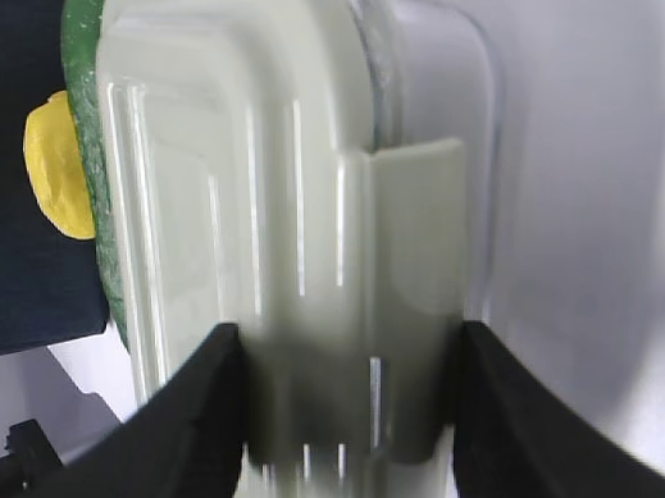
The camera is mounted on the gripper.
Can you estimate how far the surface at (599, 429) is from the surface at (94, 124)?
~181 mm
Can you estimate how far the surface at (249, 202) is from the surface at (561, 342)?
~77 mm
Can you estimate how far the surface at (527, 333) is from the surface at (269, 400)?
~65 mm
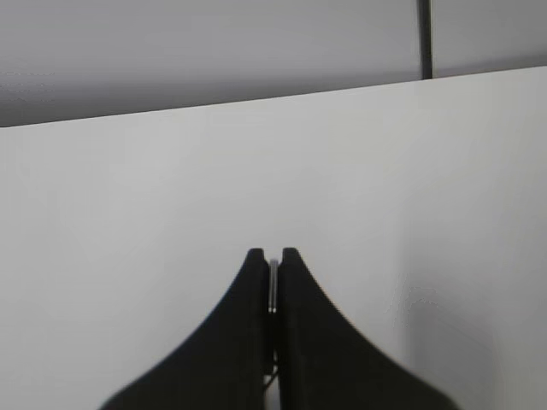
Can you estimate how far the surface at (160, 126) is from the surface at (478, 335)?
~265 mm
Can you estimate how far the surface at (154, 49) is from the surface at (401, 354)?
~263 mm
Can you estimate how far the surface at (149, 326) is from the surface at (475, 55)?
~268 mm
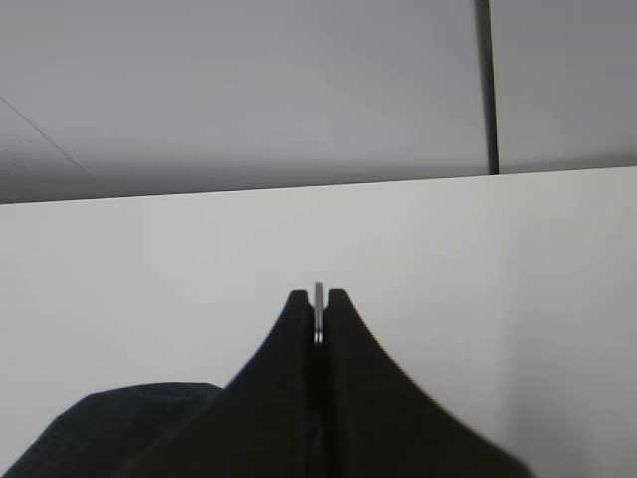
Can you estimate how far the surface at (412, 135) is from the surface at (292, 217)?
~110 mm
Can you estimate how far the surface at (92, 390) is from the surface at (228, 170)?
~202 mm
Can you estimate how far the surface at (133, 25) is from the surface at (605, 61)?
~274 mm
